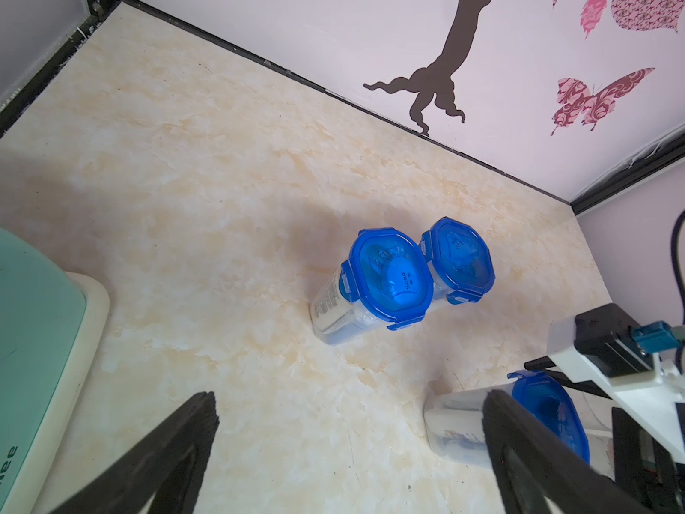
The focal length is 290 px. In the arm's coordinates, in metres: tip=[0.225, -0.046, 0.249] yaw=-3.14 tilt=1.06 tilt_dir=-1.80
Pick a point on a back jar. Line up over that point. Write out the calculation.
Back jar: at (460, 260)
Spot straight below the gripper: (253, 424)
Gap right in the picture ~ 0.163 m
Gap up in the picture ~ 0.135 m
Picture right, in the arm's axes = (cos(yaw), sin(yaw)) = (cos(-3.14), sin(-3.14)) = (-1.000, -0.002)
Picture up, in the arm's axes = (-sin(yaw), cos(yaw)) = (0.002, -1.000)
Move = gap right * picture right + gap up * picture up = 0.163 * (-1.000, -0.002) + 0.135 * (0.002, -1.000) = (-0.163, -0.135) m
Goal = tip + move = (0.225, -0.046) + (-0.163, -0.135) = (0.062, -0.181) m
Distance to move = sqrt((-0.163)**2 + (-0.135)**2) = 0.212 m
Lined up before moving (within 0.02 m)? 0.212 >= 0.02, so no
